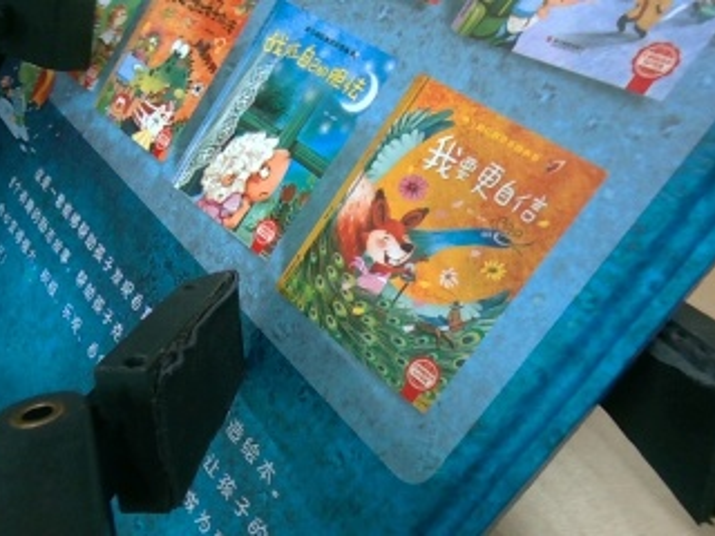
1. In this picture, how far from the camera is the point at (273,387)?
9.5 cm.
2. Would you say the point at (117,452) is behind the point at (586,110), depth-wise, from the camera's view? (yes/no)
No.
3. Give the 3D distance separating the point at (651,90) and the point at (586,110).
1.1 cm.
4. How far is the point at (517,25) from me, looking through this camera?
9.6 cm.
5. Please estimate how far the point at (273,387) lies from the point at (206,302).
2.4 cm.
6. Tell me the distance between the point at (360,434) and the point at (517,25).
8.6 cm.
